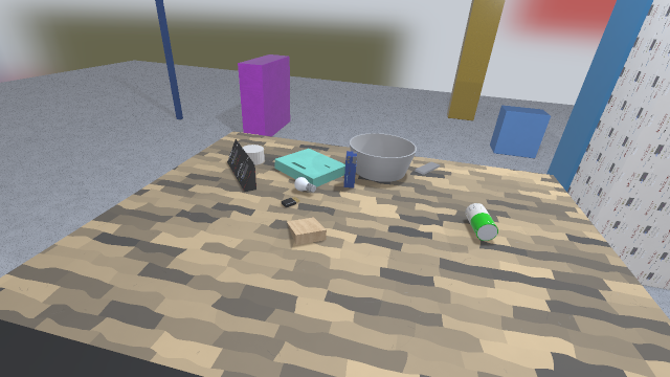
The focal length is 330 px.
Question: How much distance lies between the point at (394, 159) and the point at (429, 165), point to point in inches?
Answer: 5.8

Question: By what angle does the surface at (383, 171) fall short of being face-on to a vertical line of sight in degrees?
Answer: 75

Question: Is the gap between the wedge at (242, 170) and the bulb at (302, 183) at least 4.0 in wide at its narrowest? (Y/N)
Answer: N

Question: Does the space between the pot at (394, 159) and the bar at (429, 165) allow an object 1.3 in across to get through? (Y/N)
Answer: N

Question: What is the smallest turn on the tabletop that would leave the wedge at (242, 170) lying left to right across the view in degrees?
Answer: 62

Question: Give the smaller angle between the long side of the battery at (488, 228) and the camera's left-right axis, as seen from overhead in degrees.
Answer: 86

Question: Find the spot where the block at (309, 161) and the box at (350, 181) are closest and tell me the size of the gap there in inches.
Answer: 0.7

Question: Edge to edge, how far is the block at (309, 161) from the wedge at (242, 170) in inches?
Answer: 2.5

